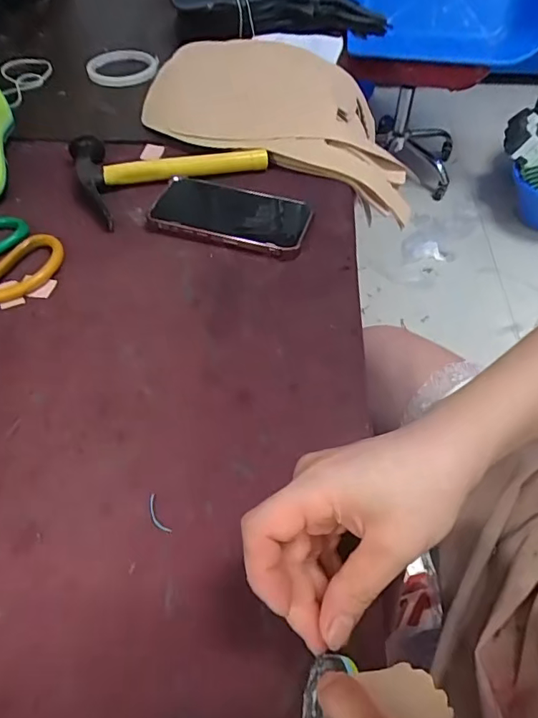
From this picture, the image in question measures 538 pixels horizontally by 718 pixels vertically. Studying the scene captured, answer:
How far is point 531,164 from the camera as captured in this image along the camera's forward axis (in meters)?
1.391

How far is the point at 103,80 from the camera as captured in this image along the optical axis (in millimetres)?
647

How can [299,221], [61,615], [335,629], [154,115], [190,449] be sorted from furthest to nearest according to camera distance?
[154,115] > [299,221] > [190,449] > [61,615] > [335,629]

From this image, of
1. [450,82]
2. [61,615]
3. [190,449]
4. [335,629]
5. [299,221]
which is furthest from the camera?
[450,82]

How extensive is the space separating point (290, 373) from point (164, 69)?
43.3cm

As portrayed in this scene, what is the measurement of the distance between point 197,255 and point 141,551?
263mm

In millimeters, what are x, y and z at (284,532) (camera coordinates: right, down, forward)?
(7, 79, 227)

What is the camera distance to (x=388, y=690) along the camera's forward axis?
8.32 inches

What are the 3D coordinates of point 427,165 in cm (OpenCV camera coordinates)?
(51.8, -63.0, 163.6)

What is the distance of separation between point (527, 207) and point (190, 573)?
5.214 ft

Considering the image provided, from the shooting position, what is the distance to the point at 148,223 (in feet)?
1.529

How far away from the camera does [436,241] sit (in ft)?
4.867

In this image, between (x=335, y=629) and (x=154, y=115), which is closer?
(x=335, y=629)

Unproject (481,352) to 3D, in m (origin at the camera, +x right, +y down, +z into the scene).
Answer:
(0.525, -0.015, 1.235)

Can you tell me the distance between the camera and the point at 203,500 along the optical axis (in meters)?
0.317

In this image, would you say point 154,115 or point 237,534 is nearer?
point 237,534

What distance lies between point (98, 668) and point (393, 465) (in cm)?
18.3

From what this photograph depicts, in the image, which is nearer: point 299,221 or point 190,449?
point 190,449

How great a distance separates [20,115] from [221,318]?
0.415 m

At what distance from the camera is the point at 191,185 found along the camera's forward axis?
1.650ft

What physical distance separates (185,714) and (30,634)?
92 millimetres

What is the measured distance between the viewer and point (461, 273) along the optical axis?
1408 mm

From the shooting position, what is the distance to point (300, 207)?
18.92 inches
